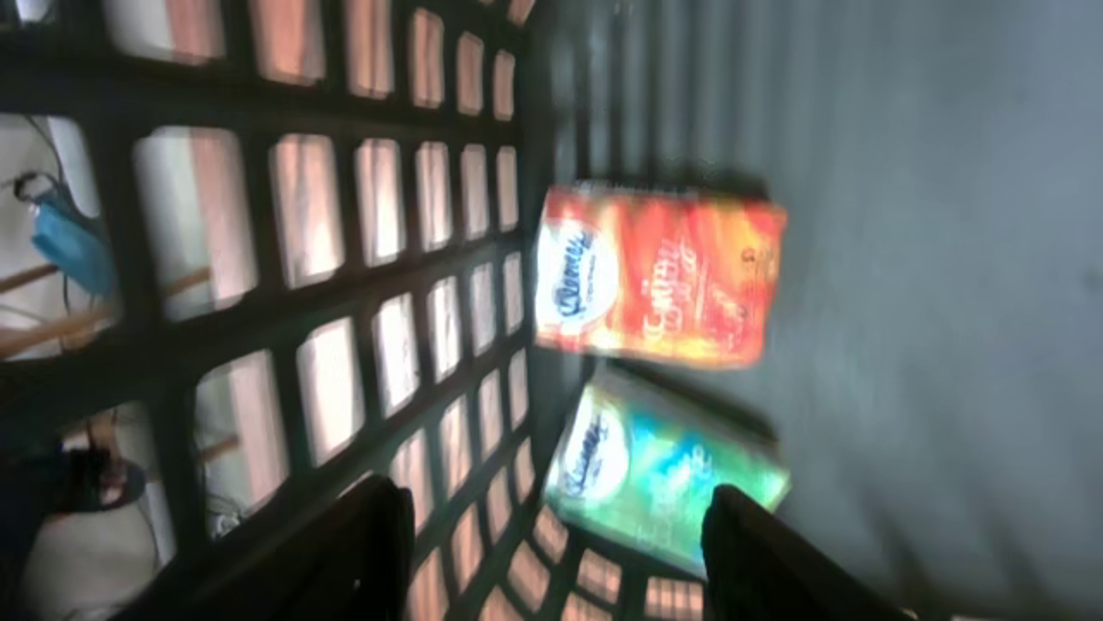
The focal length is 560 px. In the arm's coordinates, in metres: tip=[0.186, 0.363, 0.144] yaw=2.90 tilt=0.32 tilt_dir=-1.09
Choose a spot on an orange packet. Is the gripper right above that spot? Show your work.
Orange packet: pixel (657, 261)
Where the gripper would land: (612, 354)
Gap right in the picture ≈ 0.013 m
Gap up in the picture ≈ 0.031 m
Picture right, in the arm's axes = (cos(yaw), sin(yaw)) = (cos(2.90), sin(2.90)) = (-0.971, 0.239)
Picture up, in the arm's axes = (-sin(yaw), cos(yaw)) = (-0.239, -0.971)
Move = gap right · picture right + gap up · picture up = 0.013 · (-0.971, 0.239) + 0.031 · (-0.239, -0.971) = (-0.020, -0.027) m
Target = tip + move = (0.186, 0.363) + (-0.020, -0.027) = (0.166, 0.336) m
Distance to move = √((-0.020)² + (-0.027)²) = 0.034 m
Lined up (within 0.02 m)? 0.034 ≥ 0.02, so no
